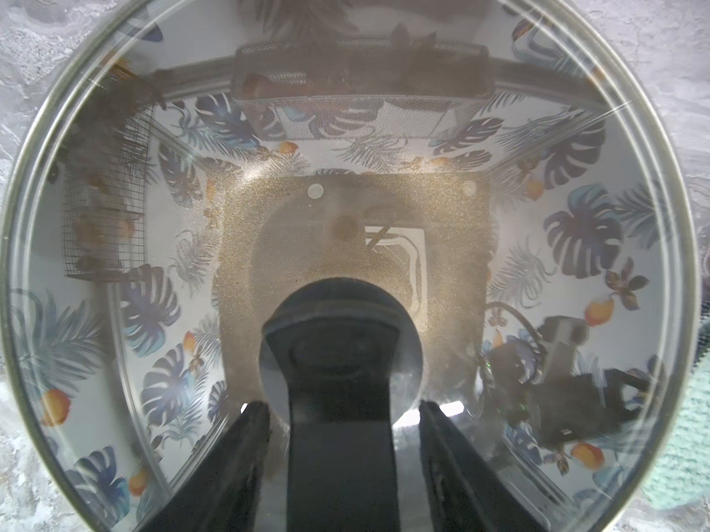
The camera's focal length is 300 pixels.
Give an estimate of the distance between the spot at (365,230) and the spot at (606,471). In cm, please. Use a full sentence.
The distance from the spot at (365,230) to the spot at (606,471) is 17.5cm.
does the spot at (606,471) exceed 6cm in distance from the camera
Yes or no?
Yes.
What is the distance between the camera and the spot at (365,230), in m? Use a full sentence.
The spot at (365,230) lies at roughly 0.214m from the camera.
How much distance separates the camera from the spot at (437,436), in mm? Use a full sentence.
In this image, the depth of the spot at (437,436) is roughly 83mm.
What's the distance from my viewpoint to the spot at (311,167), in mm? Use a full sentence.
The spot at (311,167) has a depth from the camera of 206mm.
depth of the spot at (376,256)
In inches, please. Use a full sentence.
From the viewpoint of this photo, the spot at (376,256) is 8.5in away.
